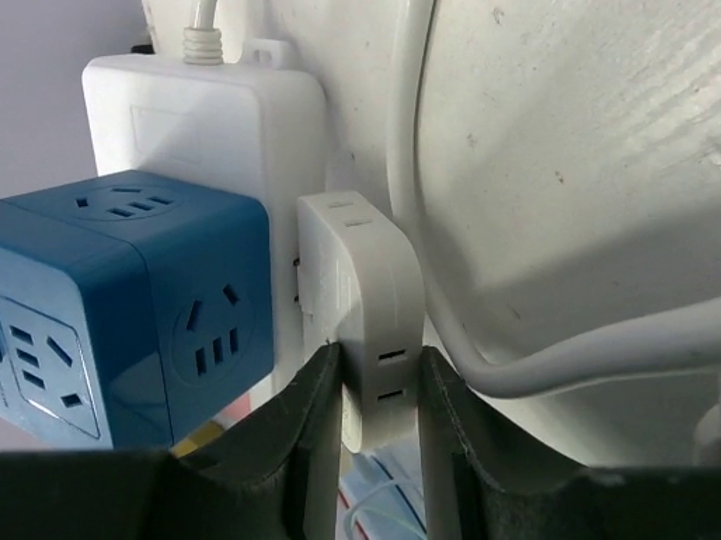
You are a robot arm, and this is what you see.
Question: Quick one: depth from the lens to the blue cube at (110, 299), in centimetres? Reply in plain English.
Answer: About 11.9 cm from the camera.

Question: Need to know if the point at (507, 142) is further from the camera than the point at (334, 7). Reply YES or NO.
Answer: NO

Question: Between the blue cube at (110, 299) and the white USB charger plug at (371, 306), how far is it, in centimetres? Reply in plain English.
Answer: They're about 5.6 cm apart.

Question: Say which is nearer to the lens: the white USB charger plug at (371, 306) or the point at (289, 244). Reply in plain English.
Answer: the white USB charger plug at (371, 306)

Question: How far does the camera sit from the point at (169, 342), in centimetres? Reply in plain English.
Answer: 13.7 cm, roughly.

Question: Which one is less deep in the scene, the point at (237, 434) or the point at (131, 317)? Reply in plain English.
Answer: The point at (237, 434).

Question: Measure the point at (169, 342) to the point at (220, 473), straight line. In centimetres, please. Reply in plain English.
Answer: 7.5 cm

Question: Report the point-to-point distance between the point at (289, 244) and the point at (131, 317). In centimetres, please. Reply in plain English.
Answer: approx 5.2 cm

